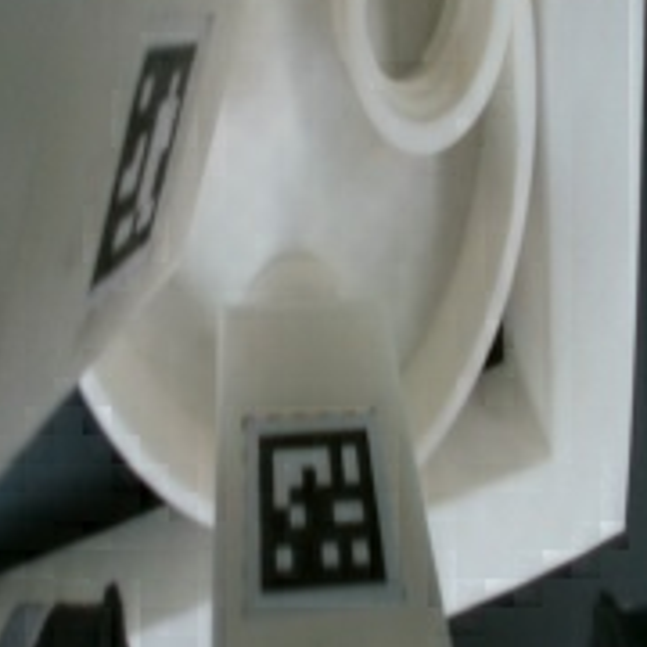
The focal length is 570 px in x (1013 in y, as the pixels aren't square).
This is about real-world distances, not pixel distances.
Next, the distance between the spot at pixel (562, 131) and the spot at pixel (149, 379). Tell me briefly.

About 9.6 cm, straight-line.

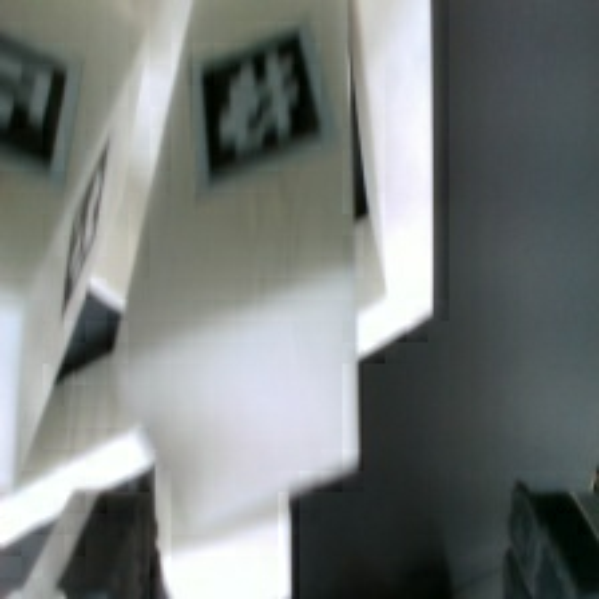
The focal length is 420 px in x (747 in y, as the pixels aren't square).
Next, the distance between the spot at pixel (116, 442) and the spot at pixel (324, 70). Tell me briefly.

About 15.8 cm, straight-line.

